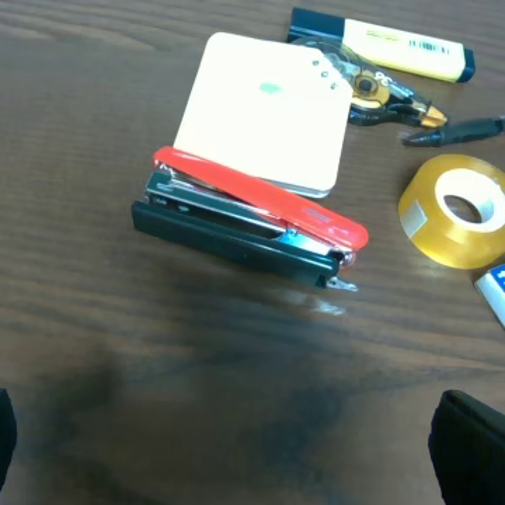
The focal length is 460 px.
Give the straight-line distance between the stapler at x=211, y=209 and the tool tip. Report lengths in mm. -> About 115 mm straight-line.
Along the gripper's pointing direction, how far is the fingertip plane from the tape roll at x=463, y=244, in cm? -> The tape roll at x=463, y=244: 11.5 cm.
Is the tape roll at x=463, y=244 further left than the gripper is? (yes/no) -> No
